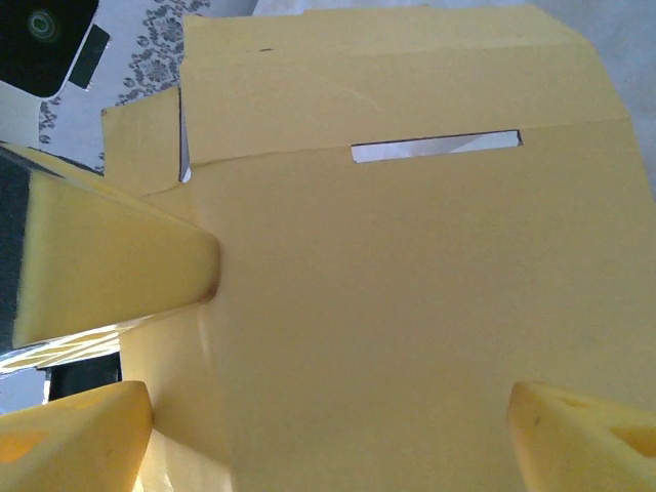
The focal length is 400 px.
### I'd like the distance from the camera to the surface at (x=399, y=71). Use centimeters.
roughly 10.7 centimeters

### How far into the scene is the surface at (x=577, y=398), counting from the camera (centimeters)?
roughly 8.1 centimeters

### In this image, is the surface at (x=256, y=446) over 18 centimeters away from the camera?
no

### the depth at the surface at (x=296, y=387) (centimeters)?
roughly 8.8 centimeters

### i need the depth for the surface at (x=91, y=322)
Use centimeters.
roughly 7.4 centimeters

